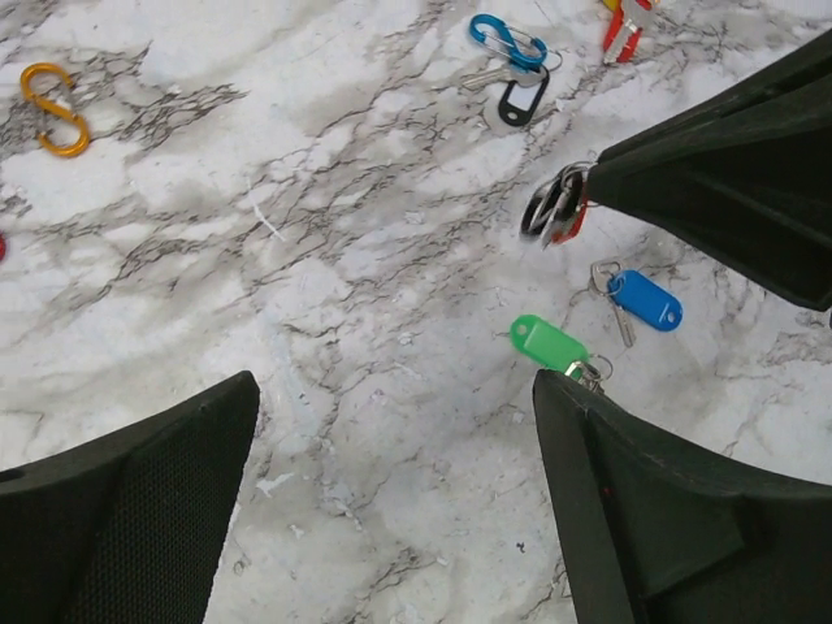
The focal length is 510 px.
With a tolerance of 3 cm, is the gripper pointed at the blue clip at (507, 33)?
no
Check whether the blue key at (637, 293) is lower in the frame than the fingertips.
No.
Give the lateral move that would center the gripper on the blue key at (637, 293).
Probably 13.4 cm to the right.
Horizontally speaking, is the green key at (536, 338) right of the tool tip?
yes
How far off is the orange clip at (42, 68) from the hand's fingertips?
Estimated at 26.4 cm.
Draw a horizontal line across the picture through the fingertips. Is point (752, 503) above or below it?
Point (752, 503) appears below the fingertips in the picture.
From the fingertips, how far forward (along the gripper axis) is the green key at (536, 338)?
Roughly 9.0 cm.
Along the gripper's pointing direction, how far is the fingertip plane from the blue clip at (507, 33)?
25.3 cm from the fingertips.
